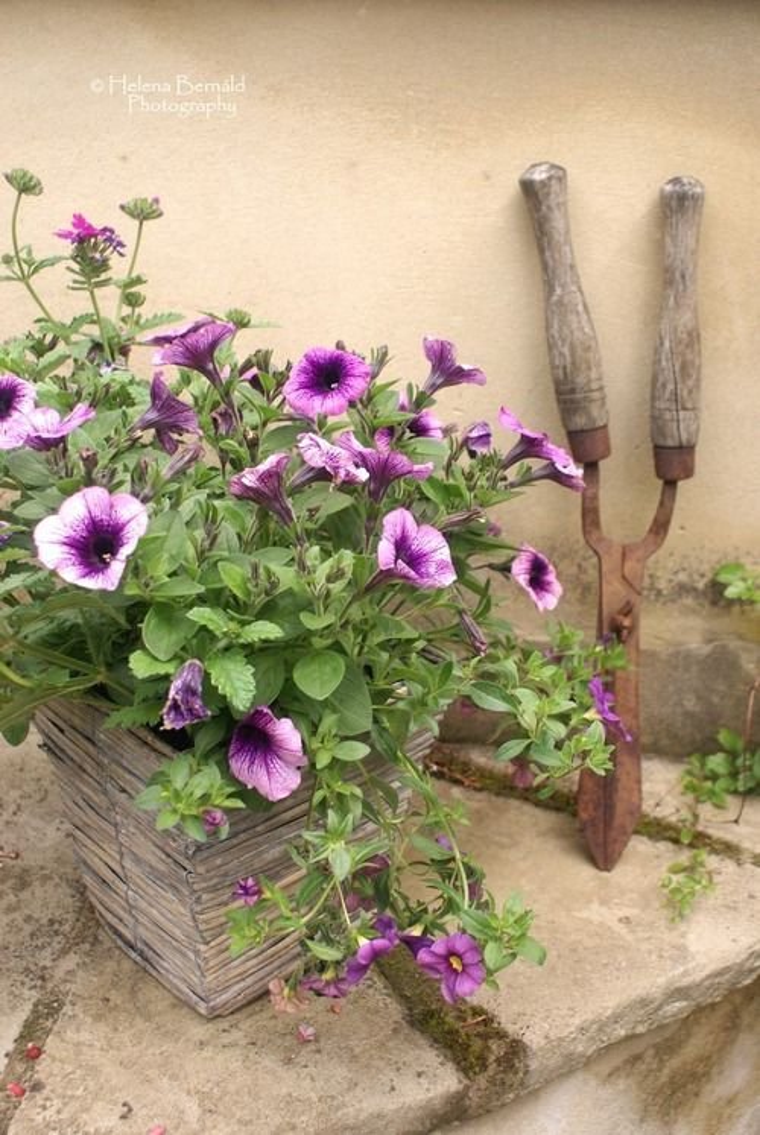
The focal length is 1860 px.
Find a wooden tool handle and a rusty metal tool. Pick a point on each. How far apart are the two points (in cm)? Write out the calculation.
Wooden tool handle: at (677, 333), depth ≈ 125.2 cm
Rusty metal tool: at (593, 448), depth ≈ 126.2 cm
Difference in the image plane ≈ 9.5 cm
Depth difference = 126.2 − 125.2 = 1.0 cm
Total distance = √(difference in the image plane² + depth difference²) = √(9.5² + 1.0²) = 9.6 cm
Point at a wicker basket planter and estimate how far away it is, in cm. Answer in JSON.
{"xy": [167, 863], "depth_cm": 103.8}
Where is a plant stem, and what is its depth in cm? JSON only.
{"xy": [22, 263], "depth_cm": 113.5}
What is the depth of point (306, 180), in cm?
124.7
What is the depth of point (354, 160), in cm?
124.4
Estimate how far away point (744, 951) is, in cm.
118.9
